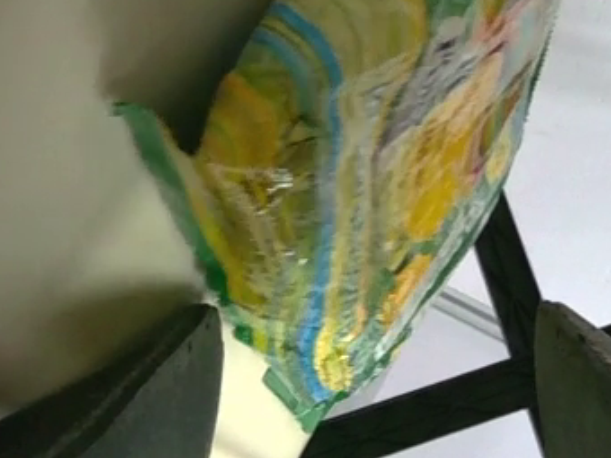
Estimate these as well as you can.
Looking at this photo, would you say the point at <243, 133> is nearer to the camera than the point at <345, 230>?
Yes
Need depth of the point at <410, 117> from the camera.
Looks like 5.0 in.
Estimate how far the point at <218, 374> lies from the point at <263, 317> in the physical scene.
Around 0.6 in, point to point.
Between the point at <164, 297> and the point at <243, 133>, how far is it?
That's roughly 1.6 in.
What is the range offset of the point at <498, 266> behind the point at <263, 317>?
Roughly 10.2 in.
